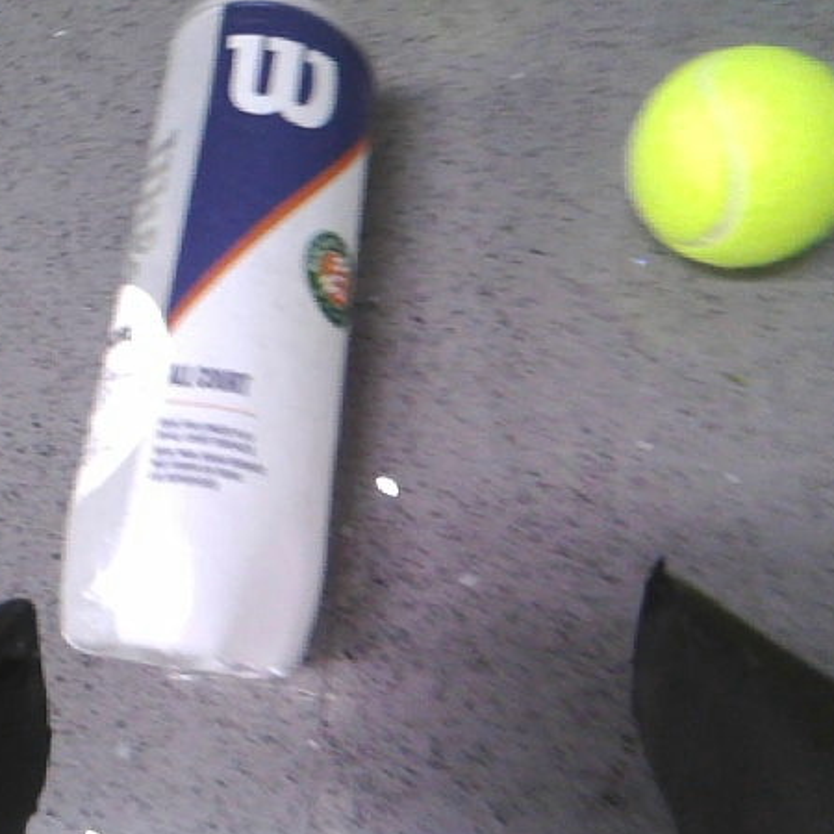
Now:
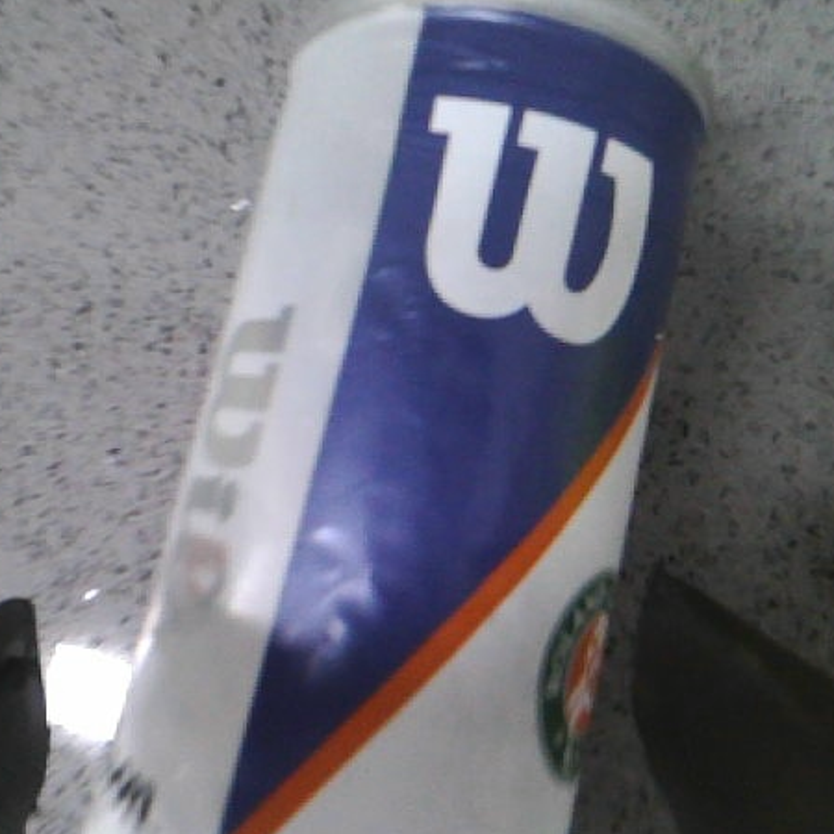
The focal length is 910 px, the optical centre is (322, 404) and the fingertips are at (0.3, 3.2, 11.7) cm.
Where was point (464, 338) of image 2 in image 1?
[250, 121]
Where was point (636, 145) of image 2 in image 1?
[326, 53]
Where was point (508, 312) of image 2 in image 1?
[270, 112]
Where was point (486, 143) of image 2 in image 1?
[253, 50]
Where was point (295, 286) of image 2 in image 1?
[177, 122]
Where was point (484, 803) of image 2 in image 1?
[282, 302]
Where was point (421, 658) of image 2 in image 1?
[242, 240]
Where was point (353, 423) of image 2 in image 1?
[202, 158]
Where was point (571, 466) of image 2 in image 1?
[309, 173]
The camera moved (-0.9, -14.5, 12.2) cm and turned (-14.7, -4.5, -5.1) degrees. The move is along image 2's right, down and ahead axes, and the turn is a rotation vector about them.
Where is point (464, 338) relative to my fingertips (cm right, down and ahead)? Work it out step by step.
In image 1: (250, 121)
Lens distortion: small
Without the rotation = (250, 121) rotated by (14.7, 4.5, 5.1) degrees = (357, -166)
Shift in y = -166 - 338 = -504 px
Pixels from centre = -166 - 404 = -570 px
Depth = (focal length · move down - pixels from centre · move ahead) / shift = (910 · (-14.5) - (-570) · 12.2) / (-504) = (-13195 - (-6954)) / (-504) = -6241 / (-504) = 12.4 cm
Right of the camera = (x - centre x) · depth / focal length = (464 - 322) · 12.4 / 910 = 1.9 cm
Down from the camera = (y - centre y) · depth / focal length = (338 - 404) · 12.4 / 910 = -0.9 cm
From the fingertips = (right, down, depth) - fingertips = (1.9, -0.9, 12.4) - (0.3, 3.2, 11.7) = (1.6, -4.1, 0.7) cm
Would closing now pinch that exact spot? no
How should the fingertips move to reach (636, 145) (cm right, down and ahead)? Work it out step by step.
In image 1: (326, 53)
Lens distortion: small
Without the rotation = (326, 53) rotated by (14.7, 4.5, 5.1) degrees = (452, -249)
Shift in y = -249 - 145 = -394 px
Pixels from centre = -249 - 404 = -653 px
Depth = (focal length · move down - pixels from centre · move ahead) / shift = (910 · (-14.5) - (-653) · 12.2) / (-394) = (-13195 - (-7966.6)) / (-394) = -5228.4 / (-394) = 13.3 cm
Right of the camera = (x - centre x) · depth / focal length = (636 - 322) · 13.3 / 910 = 4.6 cm
Down from the camera = (y - centre y) · depth / focal length = (145 - 404) · 13.3 / 910 = -3.8 cm
From the fingertips = (right, down, depth) - fingertips = (4.6, -3.8, 13.3) - (0.3, 3.2, 11.7) = (4.3, -7.0, 1.6) cm
Would closing now pinch that exact spot? no
